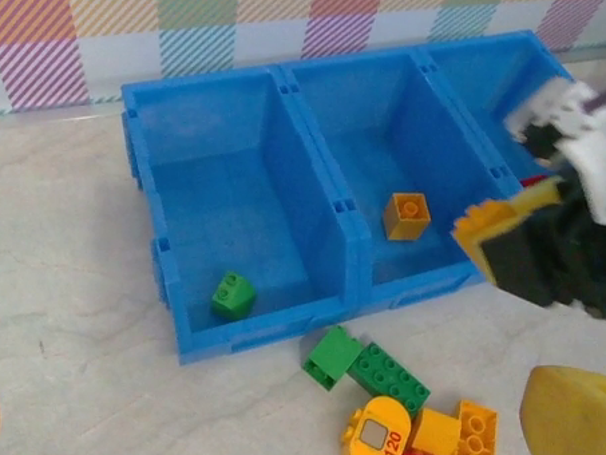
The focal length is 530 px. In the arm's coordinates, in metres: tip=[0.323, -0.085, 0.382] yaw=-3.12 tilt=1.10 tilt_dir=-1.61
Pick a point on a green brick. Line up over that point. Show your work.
Green brick: pixel (232, 295)
Spot straight below the gripper: below the picture
Error right in the picture ≈ 0.016 m
Error up in the picture ≈ 0.183 m
Picture right, in the arm's axes = (cos(yaw), sin(yaw)) = (cos(-3.12), sin(-3.12)) = (-1.000, -0.022)
Picture up, in the arm's axes = (-sin(yaw), cos(yaw)) = (0.022, -1.000)
Move = error right × picture right + error up × picture up = 0.016 × (-1.000, -0.022) + 0.183 × (0.022, -1.000) = (-0.012, -0.183) m
New position = tip + move = (0.323, -0.085) + (-0.012, -0.183) = (0.311, -0.268) m
Distance to move = √((-0.012)² + (-0.183)²) = 0.183 m
Already lined up (within 0.02 m)? 0.183 ≥ 0.02, so no
